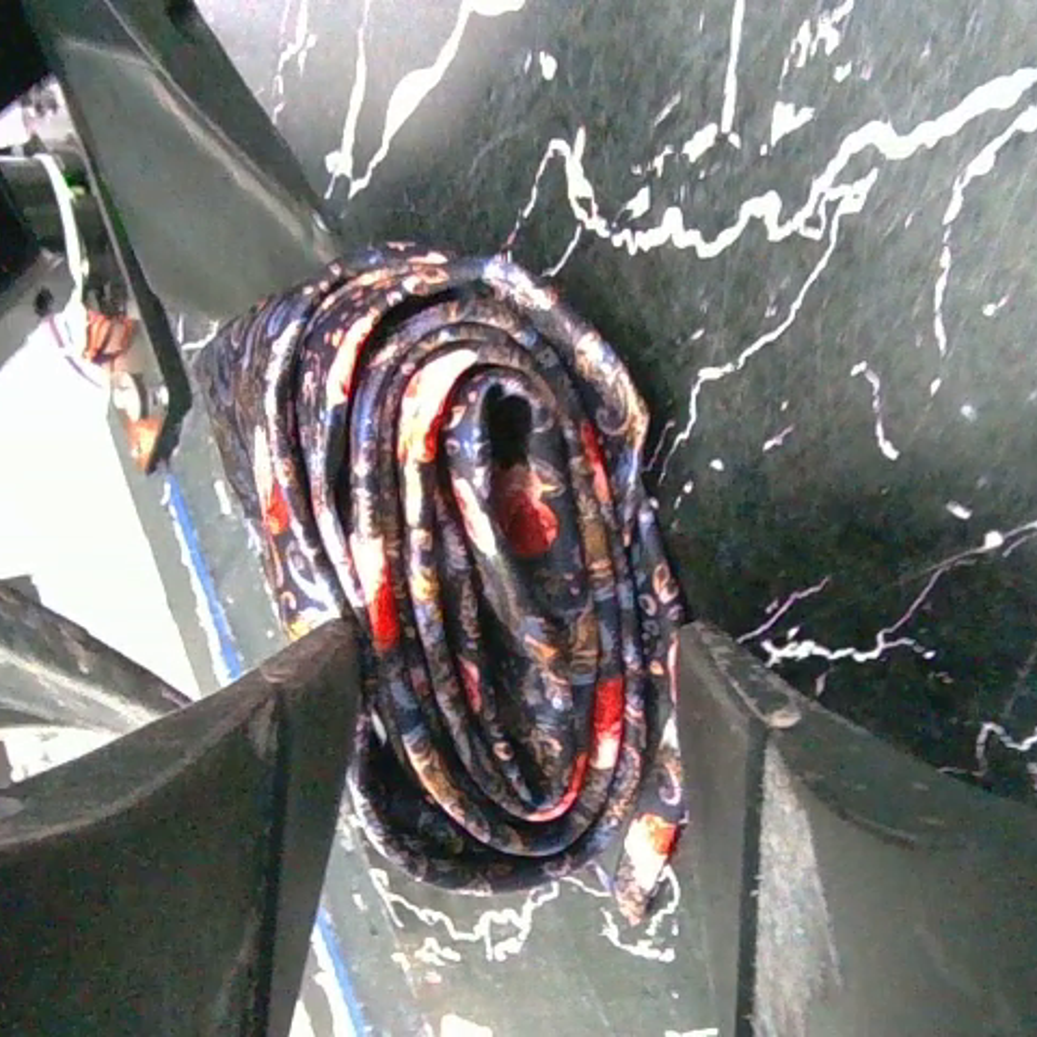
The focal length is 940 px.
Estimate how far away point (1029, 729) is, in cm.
11.5
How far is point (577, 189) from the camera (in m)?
0.158
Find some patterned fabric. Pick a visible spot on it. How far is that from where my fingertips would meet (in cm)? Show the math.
Where the fingertips would meet: pixel (511, 639), depth ≈ 14.9 cm
Patterned fabric: pixel (428, 411), depth ≈ 14.8 cm
Ahead = object depth − fingertip depth = 14.8 − 14.9 = -0.1 cm
Right of the fingertips ≈ -1.3 cm
Down from the fingertips ≈ -3.6 cm
Total distance = √(ahead² + right² + down²) = √((-0.1)² + (-1.3)² + (-3.6)²) = 3.8 cm
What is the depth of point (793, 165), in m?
0.125
